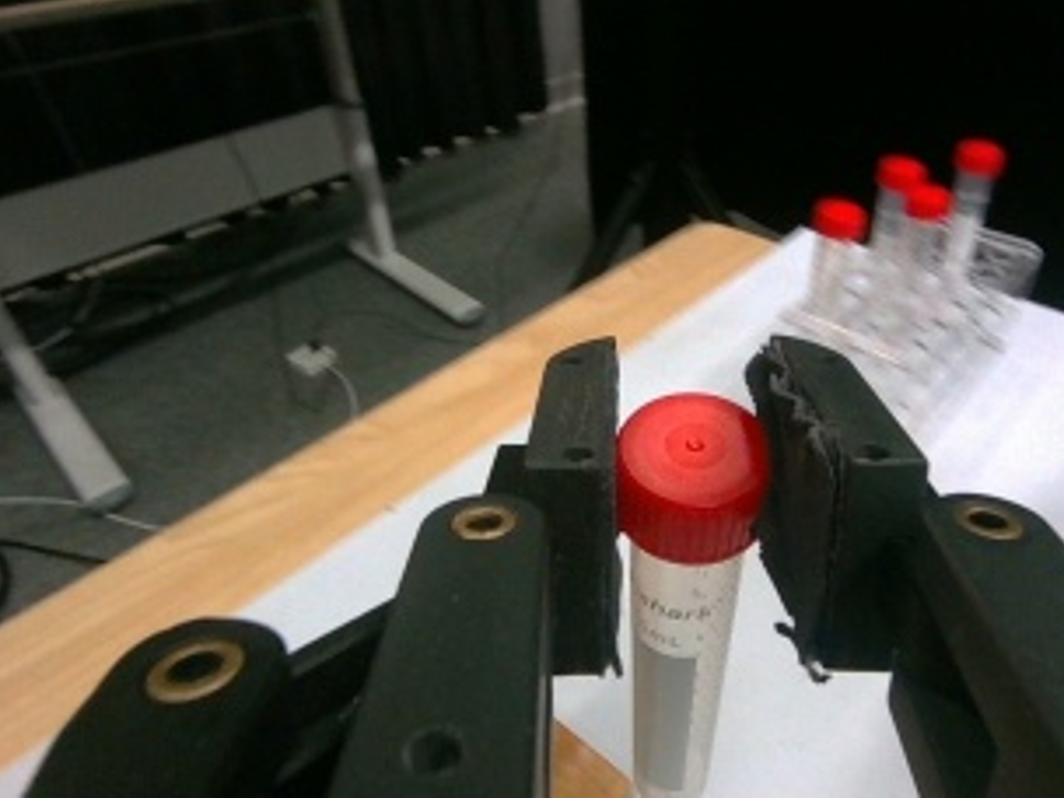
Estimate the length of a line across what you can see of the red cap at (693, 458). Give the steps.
Actual size ≈ 2.0 cm
Edges: (693, 393), (693, 561)
Size in the image = 561 - 393 = 168 px
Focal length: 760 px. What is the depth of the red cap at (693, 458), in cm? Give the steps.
Depth = focal length · actual size / size in the image = 760 · 2.0 / 168 = 9.0 cm
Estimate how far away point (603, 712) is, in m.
0.297
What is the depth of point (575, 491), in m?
0.075
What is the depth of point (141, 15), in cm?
157.7
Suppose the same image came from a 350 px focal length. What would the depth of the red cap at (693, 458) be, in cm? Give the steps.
Depth = focal length · actual size / size in the image = 350 · 2.0 / 168 = 4.2 cm
